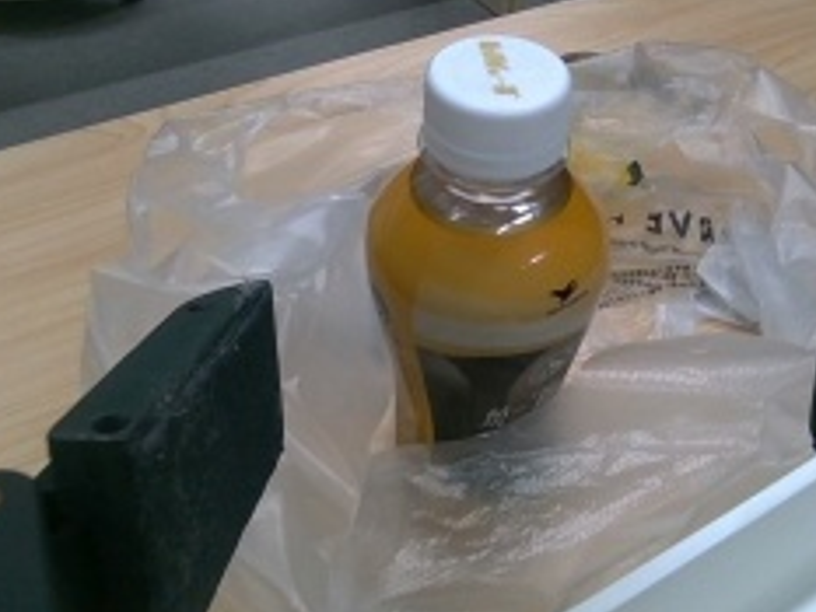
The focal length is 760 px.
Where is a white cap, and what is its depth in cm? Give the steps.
Location: (499, 96)
Edges: (425, 108), (569, 108)
Span in pixels = 569 - 425 = 144 px
True span ≈ 2.8 cm
Depth = focal length × true span / span in pixels = 760 × 2.8 / 144 = 14.8 cm
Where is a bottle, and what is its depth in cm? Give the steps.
Location: (488, 239)
Edges: (448, 47), (517, 414)
Span in pixels = √((517 - 448)² + (414 - 47)²) = 373 px
True span ≈ 8.5 cm
Depth = focal length × true span / span in pixels = 760 × 8.5 / 373 = 17.3 cm
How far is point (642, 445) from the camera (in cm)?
17.4
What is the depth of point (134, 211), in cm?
22.6
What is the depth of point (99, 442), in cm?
6.3
